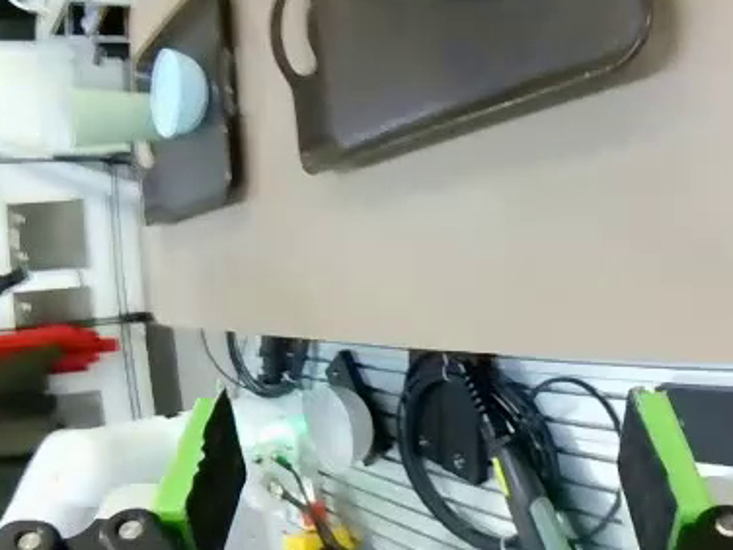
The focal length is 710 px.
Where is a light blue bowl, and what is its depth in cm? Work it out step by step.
Pixel: (180, 82)
Edges: (180, 53), (180, 135)
Span in the image = 135 − 53 = 82 px
True span ≈ 10.4 cm
Depth = focal length × true span ÷ span in the image = 710 × 10.4 ÷ 82 = 90.0 cm
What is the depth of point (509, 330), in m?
0.485
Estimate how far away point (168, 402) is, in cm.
395.4
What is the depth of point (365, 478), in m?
0.930
